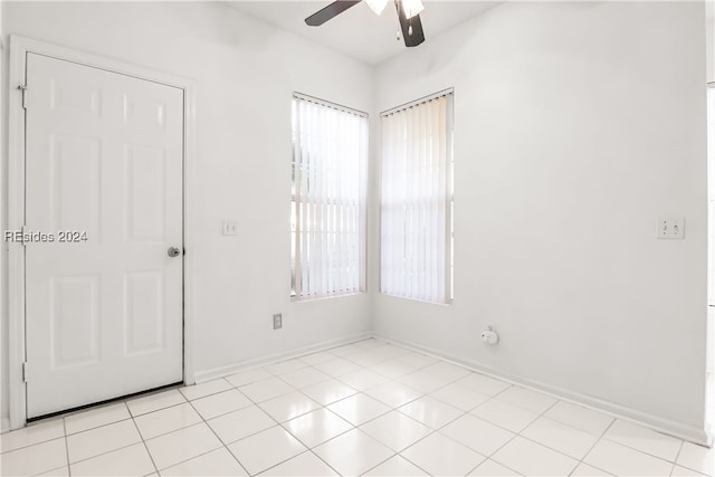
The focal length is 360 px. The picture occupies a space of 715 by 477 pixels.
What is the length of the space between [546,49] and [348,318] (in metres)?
2.78

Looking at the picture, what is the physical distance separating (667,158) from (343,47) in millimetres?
2683

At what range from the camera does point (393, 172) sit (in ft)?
11.8

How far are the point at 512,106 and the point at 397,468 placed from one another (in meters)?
2.48

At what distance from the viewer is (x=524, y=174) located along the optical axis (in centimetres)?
262

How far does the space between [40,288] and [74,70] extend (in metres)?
1.32

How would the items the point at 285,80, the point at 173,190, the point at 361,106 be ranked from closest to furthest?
1. the point at 173,190
2. the point at 285,80
3. the point at 361,106

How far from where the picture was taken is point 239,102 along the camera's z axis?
2.85m

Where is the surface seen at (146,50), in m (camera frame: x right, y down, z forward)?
(-1.42, -1.27, 2.43)

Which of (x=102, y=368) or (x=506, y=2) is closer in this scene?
(x=102, y=368)

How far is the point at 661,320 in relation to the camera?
2.05 metres

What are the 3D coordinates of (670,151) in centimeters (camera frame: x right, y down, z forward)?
(175, -49, 201)

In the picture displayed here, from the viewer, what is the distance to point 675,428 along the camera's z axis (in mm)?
1993

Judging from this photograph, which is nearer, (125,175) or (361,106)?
(125,175)

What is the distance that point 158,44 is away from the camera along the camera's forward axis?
8.12 feet

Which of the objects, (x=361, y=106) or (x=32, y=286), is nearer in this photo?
(x=32, y=286)

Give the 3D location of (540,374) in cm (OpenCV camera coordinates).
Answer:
(129, 96, 254)

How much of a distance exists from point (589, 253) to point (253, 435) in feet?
7.59

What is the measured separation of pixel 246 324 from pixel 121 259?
1.02 metres

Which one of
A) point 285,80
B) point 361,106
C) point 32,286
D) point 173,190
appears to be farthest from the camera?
point 361,106

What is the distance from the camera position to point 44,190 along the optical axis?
2.09 m

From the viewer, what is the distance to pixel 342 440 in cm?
192

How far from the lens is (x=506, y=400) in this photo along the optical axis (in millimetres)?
2400
